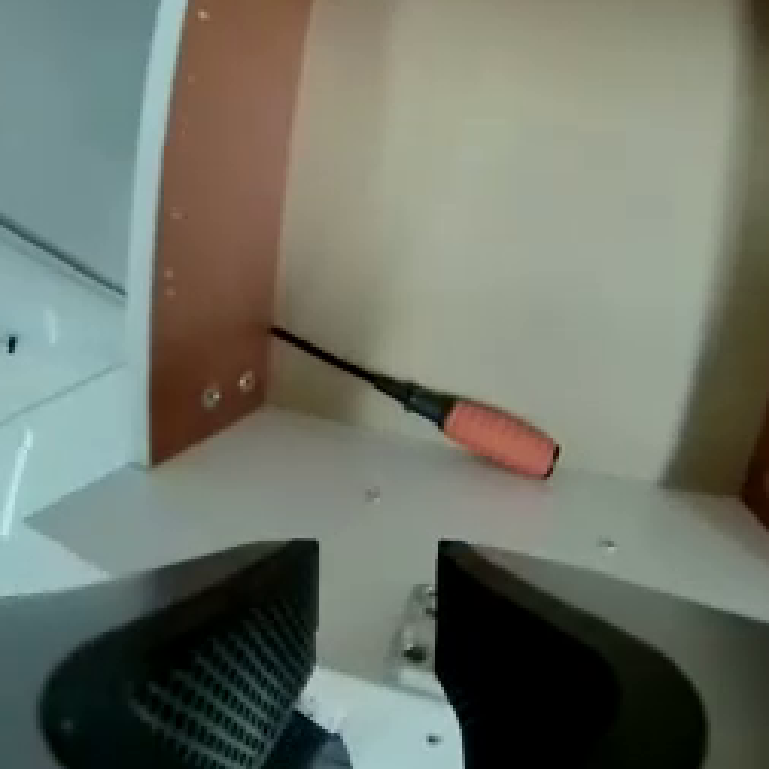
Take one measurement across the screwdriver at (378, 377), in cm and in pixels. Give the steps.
Physical size ≈ 15.4 cm
Endpoints: (282, 329), (554, 465)
Size in the image = √((554 - 282)² + (465 - 329)²) = 304 px
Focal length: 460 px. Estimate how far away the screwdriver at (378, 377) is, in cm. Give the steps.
Depth = focal length · physical size / size in the image = 460 · 15.4 / 304 = 23.3 cm
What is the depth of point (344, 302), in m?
0.236
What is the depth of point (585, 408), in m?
0.205
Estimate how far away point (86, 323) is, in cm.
40.5
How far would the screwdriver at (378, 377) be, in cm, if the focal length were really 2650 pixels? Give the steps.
Depth = focal length · physical size / size in the image = 2650 · 15.4 / 304 = 134.2 cm
